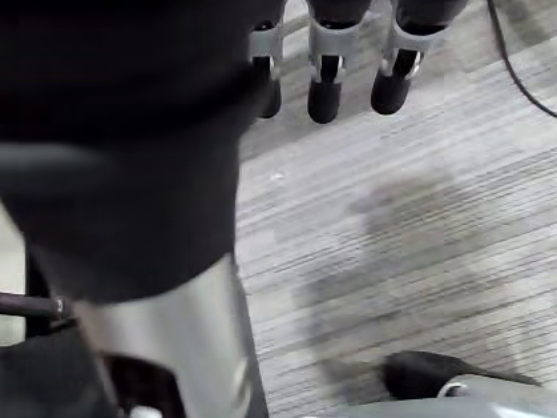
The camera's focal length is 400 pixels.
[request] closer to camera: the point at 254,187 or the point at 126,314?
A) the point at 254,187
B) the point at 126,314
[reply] B
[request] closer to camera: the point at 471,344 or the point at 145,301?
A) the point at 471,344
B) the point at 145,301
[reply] B
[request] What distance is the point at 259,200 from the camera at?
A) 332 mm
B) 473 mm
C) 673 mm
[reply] C
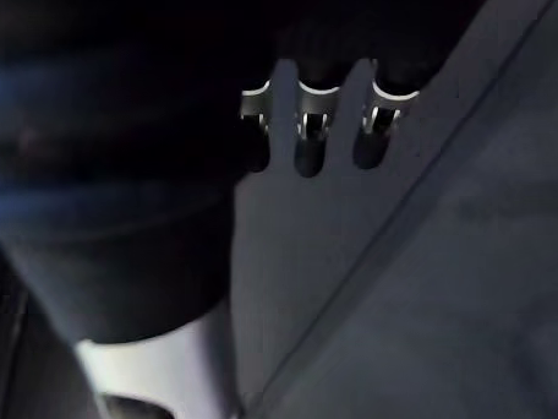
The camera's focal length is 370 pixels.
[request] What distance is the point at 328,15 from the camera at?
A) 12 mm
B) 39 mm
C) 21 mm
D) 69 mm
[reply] D
